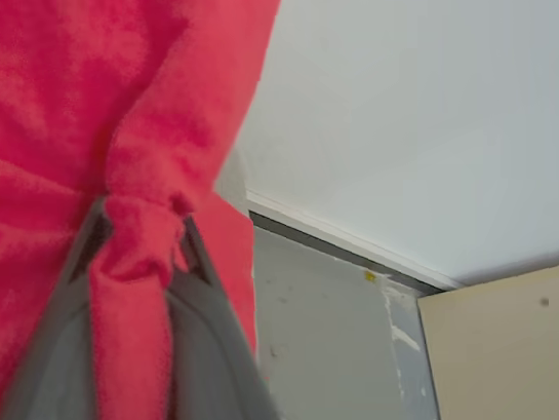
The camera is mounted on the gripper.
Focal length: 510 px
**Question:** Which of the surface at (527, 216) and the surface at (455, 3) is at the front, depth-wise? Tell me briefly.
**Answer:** Looks like the surface at (455, 3).

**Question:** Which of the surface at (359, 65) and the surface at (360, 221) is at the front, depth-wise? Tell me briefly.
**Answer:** Looks like the surface at (359, 65).

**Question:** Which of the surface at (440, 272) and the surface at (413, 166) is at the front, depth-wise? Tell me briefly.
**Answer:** Looks like the surface at (413, 166).

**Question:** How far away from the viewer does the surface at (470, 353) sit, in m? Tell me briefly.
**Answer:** Somewhere near 0.941 m.

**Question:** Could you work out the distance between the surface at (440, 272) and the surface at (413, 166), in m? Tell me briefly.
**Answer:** Around 0.303 m, point to point.

